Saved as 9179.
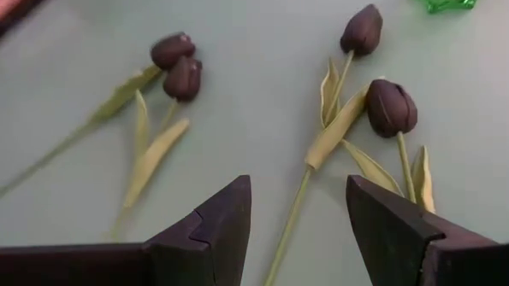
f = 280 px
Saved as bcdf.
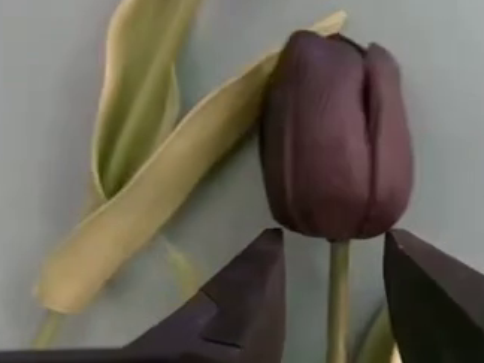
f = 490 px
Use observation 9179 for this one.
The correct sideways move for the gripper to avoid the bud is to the left.
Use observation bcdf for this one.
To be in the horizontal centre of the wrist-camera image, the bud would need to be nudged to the left.
